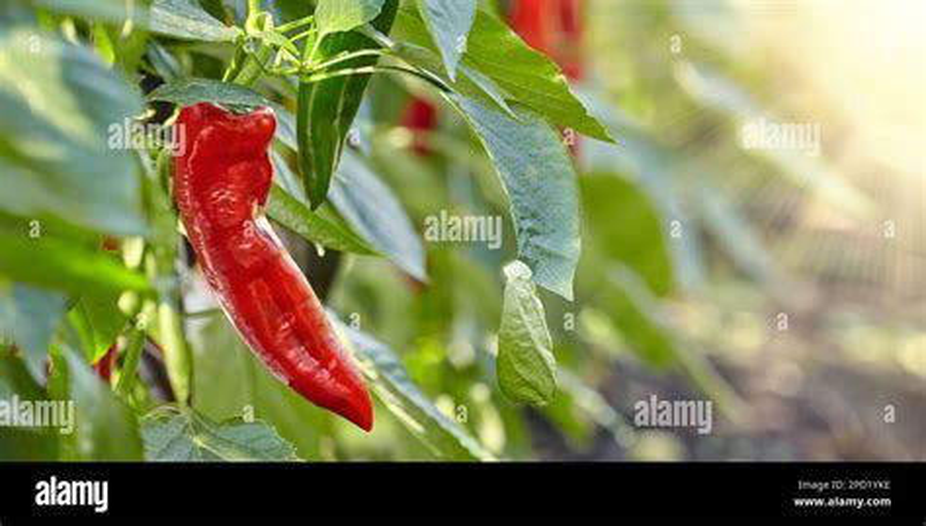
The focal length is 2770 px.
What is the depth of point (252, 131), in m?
1.127
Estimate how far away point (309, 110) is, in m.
1.138
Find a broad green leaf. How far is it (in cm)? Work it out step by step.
Position in the image: (524, 175)
Endpoints: (420, 47), (571, 298)
Span in pixels = √((571 - 420)² + (298 - 47)²) = 293 px
Actual span ≈ 11.3 cm
Depth = focal length × actual span / span in pixels = 2770 × 11.3 / 293 = 106.8 cm
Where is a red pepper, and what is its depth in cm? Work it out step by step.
Position in the image: (256, 257)
Endpoints: (186, 108), (366, 429)
Span in pixels = √((366 - 186)² + (429 - 108)²) = 368 px
Actual span ≈ 15.2 cm
Depth = focal length × actual span / span in pixels = 2770 × 15.2 / 368 = 114.4 cm
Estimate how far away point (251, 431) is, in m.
1.154
